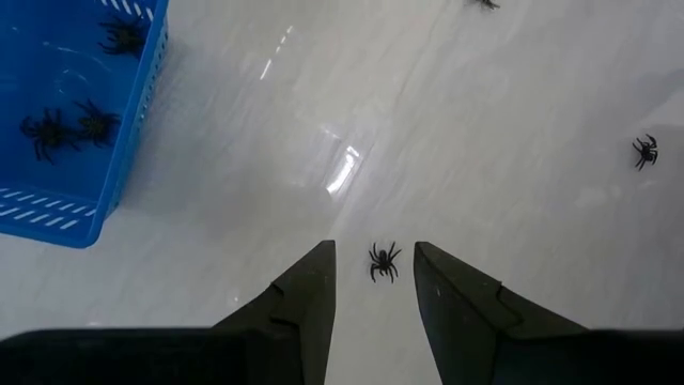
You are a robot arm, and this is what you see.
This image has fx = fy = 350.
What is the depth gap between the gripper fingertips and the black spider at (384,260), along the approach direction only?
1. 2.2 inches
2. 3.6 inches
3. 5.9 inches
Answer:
3. 5.9 inches
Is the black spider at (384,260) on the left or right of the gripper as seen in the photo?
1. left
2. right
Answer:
2. right
